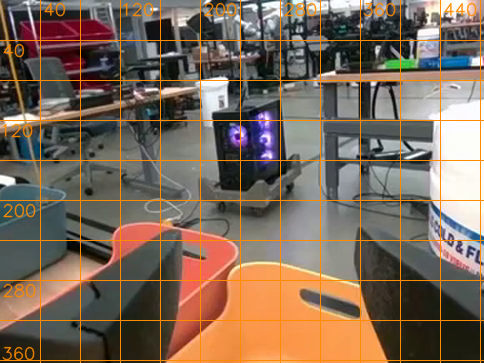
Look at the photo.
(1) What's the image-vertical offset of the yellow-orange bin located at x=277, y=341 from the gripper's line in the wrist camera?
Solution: Down by 19.3 cm.
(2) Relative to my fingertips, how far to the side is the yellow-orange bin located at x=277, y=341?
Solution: Right by 3.1 cm.
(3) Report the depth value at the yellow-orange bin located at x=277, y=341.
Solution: 34.3 cm.
